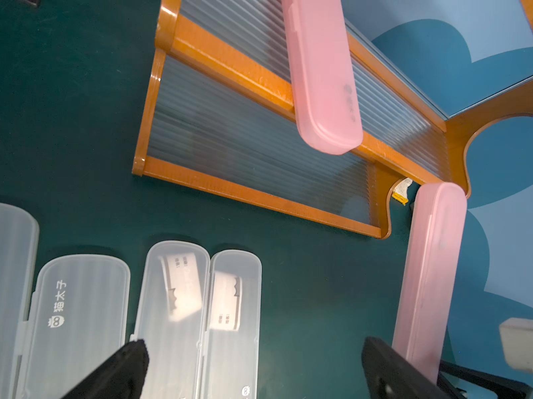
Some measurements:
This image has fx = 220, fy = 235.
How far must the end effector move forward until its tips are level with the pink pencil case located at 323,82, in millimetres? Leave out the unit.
158
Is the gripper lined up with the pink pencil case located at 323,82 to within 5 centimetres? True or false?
False
